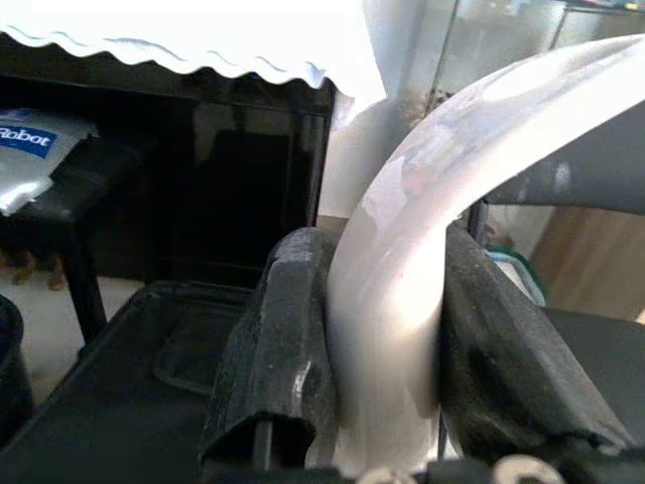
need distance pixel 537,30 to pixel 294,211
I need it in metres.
About 0.788 metres
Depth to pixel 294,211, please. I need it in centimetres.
About 81.0 centimetres
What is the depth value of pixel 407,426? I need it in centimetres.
About 6.8 centimetres
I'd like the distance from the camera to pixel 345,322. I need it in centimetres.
About 6.3 centimetres
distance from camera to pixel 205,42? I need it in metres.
About 0.508 metres
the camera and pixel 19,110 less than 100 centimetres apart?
Yes
